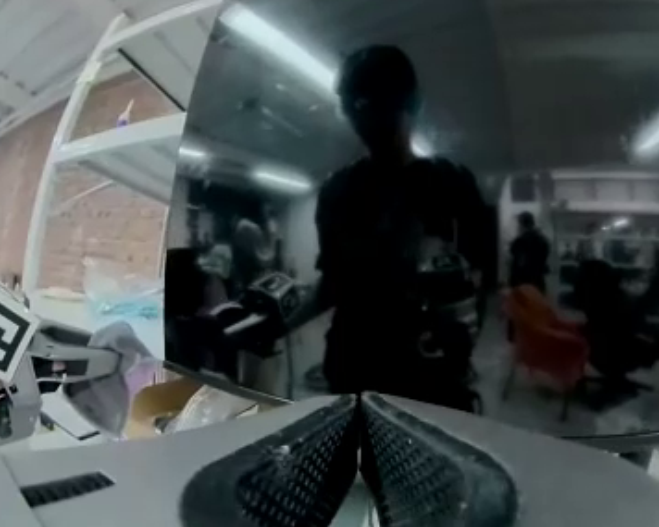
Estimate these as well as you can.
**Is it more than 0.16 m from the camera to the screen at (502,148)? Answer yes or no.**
Yes.

